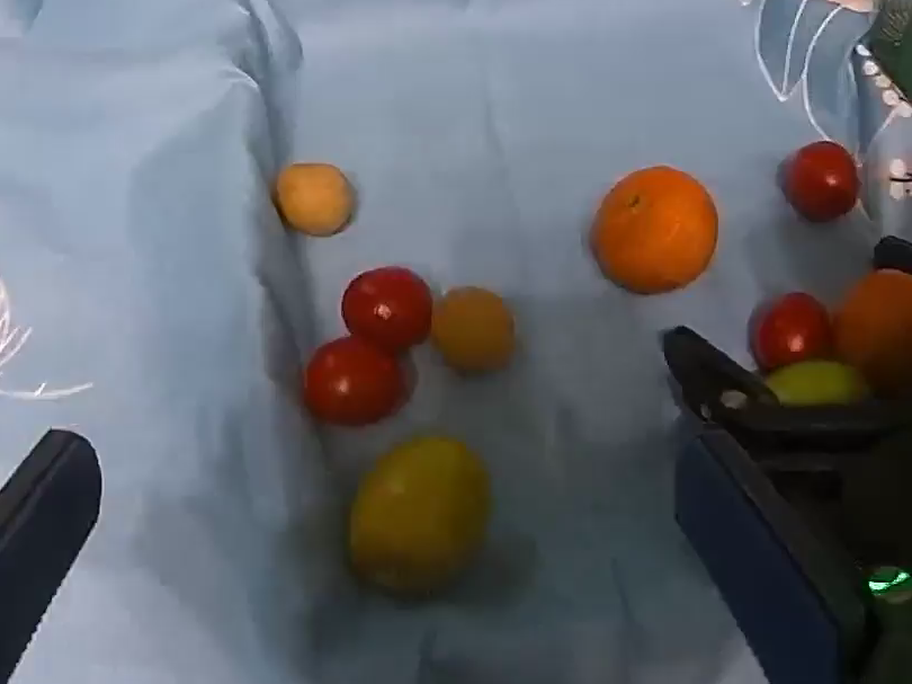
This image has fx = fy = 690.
Input: Which is smaller in real life, the orange fruit seen at [653, 239] or the red cherry tomato seen at [384, 300]?
Output: red cherry tomato
Input: Starting from the yellow-green fruit seen at [422, 503], which way in the image do you go to reach the red cherry tomato seen at [384, 300]: up or down?
Output: up
Input: Toward the orange fruit seen at [653, 239], does the yellow-green fruit seen at [422, 503] need to move up or down in the image?
Output: up
Input: In the picture, would the orange fruit seen at [653, 239] be moved right or left to get to the red cherry tomato seen at [384, 300]?
Output: left
